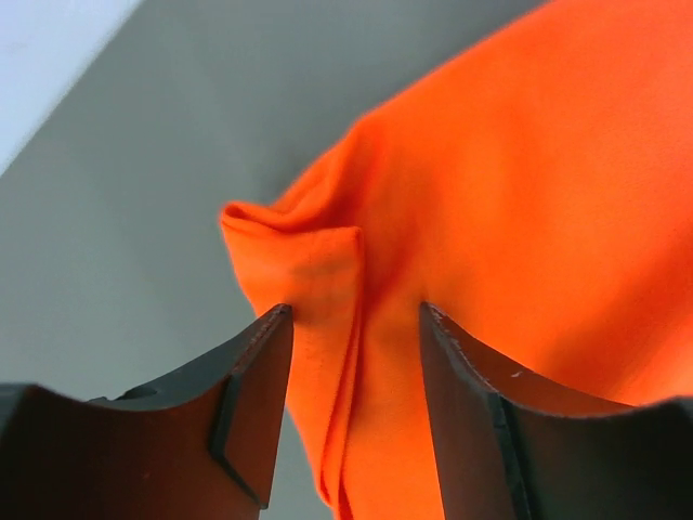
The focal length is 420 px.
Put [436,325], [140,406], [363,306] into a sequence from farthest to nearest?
[363,306], [436,325], [140,406]

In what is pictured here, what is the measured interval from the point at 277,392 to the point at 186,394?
0.174ft

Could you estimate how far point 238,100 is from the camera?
0.159m

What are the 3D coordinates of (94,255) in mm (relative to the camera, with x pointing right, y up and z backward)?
(-134, 3, -218)

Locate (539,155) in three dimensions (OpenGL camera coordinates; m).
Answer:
(0.057, 0.032, -0.127)

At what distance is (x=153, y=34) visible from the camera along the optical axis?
0.167 meters

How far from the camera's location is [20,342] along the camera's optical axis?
0.901 ft

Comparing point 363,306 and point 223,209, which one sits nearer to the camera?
point 363,306

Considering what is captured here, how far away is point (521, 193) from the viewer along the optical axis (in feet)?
0.429

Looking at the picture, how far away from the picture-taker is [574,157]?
0.123 meters

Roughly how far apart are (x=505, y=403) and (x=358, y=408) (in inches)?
4.02

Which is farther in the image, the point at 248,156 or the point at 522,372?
the point at 248,156

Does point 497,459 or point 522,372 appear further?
point 522,372

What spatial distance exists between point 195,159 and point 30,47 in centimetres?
8.2

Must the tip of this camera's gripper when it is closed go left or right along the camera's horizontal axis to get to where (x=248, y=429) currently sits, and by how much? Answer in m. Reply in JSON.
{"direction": "left", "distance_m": 0.023}

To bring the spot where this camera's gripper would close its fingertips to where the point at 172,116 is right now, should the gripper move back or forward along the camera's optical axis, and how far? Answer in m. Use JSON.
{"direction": "forward", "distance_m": 0.025}

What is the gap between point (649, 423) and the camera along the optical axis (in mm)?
37

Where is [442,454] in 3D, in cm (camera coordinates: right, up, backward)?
(2.4, -5.0, -11.0)

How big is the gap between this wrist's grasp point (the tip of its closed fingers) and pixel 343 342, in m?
0.012

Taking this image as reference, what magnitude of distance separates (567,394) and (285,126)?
0.125 m

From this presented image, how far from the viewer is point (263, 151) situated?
0.524ft

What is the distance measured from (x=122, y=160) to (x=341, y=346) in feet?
0.435

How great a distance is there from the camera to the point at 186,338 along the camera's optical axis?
0.671 feet

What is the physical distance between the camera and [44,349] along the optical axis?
0.864 feet

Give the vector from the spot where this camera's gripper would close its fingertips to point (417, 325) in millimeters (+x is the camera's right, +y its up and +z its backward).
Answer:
(22, -4, -1)

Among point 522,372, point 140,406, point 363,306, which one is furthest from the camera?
point 363,306
